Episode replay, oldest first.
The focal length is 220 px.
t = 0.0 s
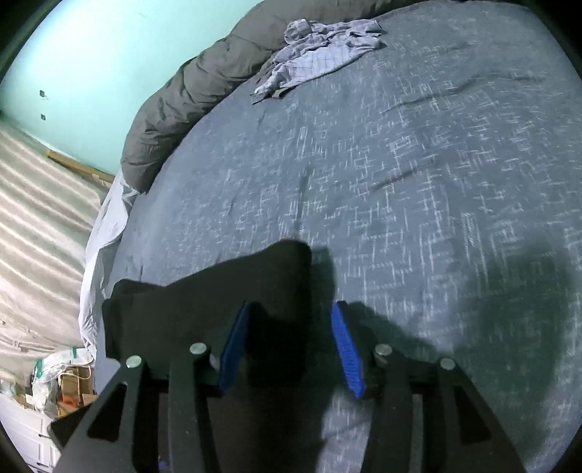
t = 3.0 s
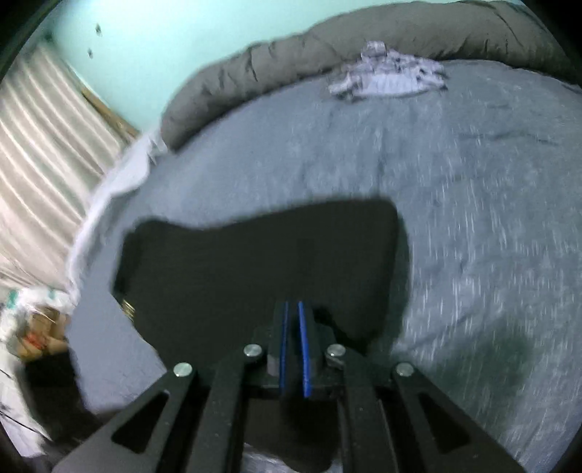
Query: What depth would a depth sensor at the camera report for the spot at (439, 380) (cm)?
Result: 10.9 cm
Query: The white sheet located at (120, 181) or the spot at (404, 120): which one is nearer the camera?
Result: the spot at (404, 120)
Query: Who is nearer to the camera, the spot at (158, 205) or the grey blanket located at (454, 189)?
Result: the grey blanket located at (454, 189)
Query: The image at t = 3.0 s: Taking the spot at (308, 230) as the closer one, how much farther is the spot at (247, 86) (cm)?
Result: 37.4 cm
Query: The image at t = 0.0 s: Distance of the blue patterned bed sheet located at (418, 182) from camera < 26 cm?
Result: yes
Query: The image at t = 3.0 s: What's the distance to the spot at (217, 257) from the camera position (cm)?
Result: 23.7 cm
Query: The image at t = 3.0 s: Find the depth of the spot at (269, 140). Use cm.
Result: 40.4 cm
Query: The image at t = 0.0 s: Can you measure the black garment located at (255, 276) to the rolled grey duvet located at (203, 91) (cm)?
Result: 61.2 cm
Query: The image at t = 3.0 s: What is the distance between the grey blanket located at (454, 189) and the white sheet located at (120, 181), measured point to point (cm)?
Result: 134.0 cm
